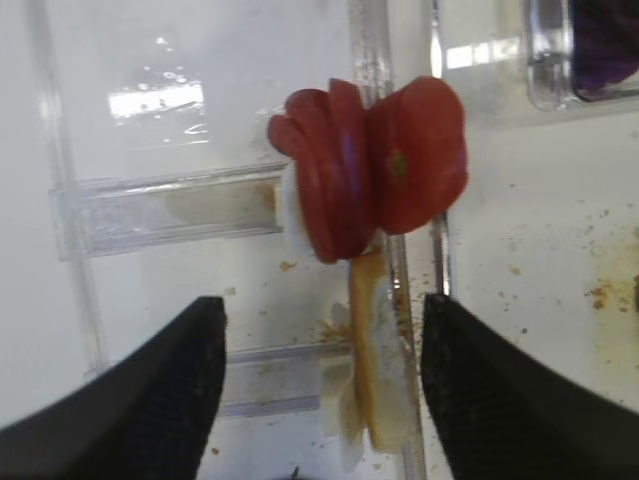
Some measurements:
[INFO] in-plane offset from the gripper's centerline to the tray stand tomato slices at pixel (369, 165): right 21 millimeters / up 13 millimeters
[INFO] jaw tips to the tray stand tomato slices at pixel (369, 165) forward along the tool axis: 104 millimeters
